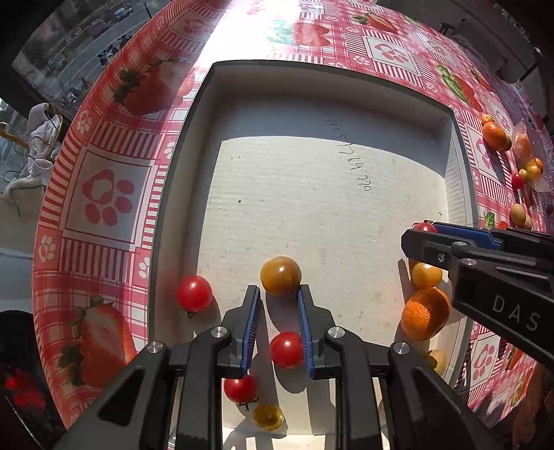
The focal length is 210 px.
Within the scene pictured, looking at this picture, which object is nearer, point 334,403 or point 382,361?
point 382,361

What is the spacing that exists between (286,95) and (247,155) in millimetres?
68

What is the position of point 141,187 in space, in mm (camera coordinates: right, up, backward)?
(-110, 39, -145)

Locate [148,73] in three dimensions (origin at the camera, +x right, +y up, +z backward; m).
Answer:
(-0.131, 0.164, -0.138)

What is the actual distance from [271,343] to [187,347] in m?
0.062

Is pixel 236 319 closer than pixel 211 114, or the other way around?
pixel 236 319

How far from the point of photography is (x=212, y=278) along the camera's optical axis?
136mm

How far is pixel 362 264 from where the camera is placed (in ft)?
0.450

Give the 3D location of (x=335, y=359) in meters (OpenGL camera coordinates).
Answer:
(0.021, -0.044, -0.066)

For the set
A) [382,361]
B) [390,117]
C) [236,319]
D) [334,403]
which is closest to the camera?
[382,361]

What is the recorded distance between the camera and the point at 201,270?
13.7cm

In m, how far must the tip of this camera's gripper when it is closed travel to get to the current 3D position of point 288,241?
0.033

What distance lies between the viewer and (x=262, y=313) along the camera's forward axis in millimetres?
134

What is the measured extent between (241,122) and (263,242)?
0.321 ft

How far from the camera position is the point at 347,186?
0.144 m

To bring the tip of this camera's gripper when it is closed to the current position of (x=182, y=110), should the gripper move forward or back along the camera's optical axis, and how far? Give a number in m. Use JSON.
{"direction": "forward", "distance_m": 0.027}

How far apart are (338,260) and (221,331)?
0.090 m

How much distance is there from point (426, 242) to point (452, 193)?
86 millimetres

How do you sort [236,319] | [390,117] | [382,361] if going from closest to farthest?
[382,361], [236,319], [390,117]

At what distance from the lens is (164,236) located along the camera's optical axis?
0.115 m

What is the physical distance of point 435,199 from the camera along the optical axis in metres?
0.144

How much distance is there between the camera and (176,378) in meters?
0.058

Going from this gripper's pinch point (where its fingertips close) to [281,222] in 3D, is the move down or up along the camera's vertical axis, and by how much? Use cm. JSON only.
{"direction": "up", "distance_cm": 4.4}

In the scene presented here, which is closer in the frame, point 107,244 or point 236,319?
point 236,319

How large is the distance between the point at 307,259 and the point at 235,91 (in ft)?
0.492

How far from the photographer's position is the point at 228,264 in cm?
13.8

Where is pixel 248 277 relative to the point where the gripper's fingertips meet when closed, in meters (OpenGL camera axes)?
(-0.019, 0.008, -0.006)
